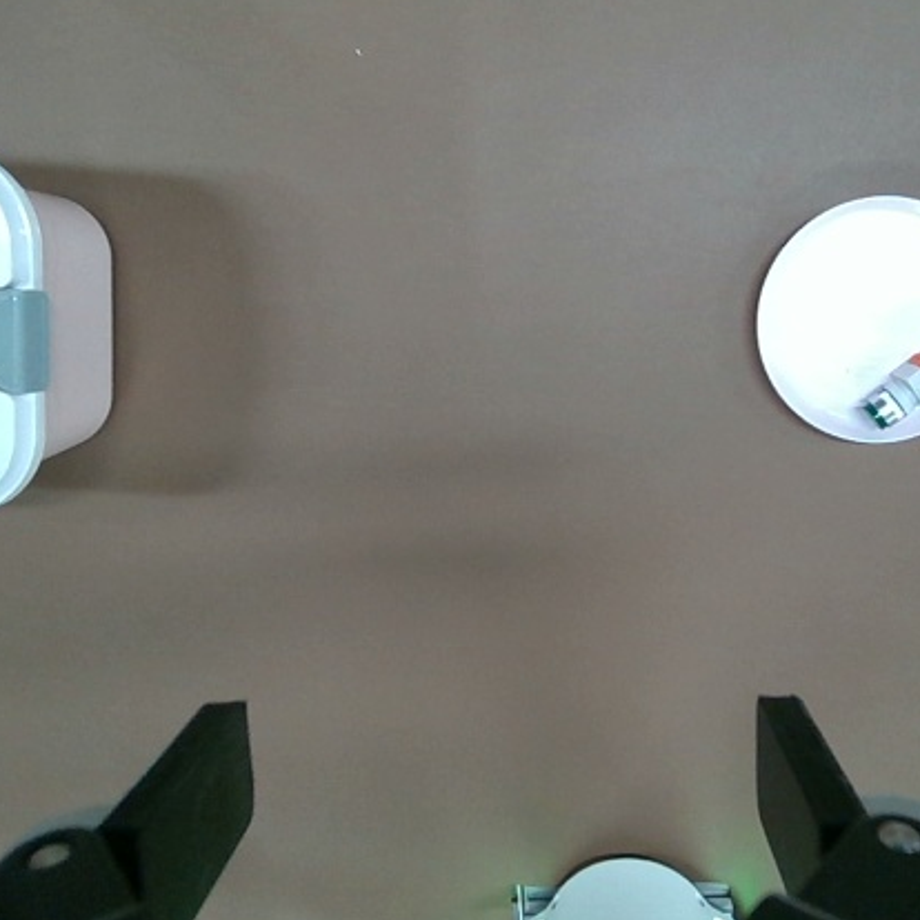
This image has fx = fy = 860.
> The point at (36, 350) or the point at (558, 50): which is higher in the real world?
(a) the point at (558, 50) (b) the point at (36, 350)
(b)
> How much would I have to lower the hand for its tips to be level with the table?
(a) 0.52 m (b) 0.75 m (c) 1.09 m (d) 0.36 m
(a)
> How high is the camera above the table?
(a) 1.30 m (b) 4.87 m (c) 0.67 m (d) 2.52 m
(c)
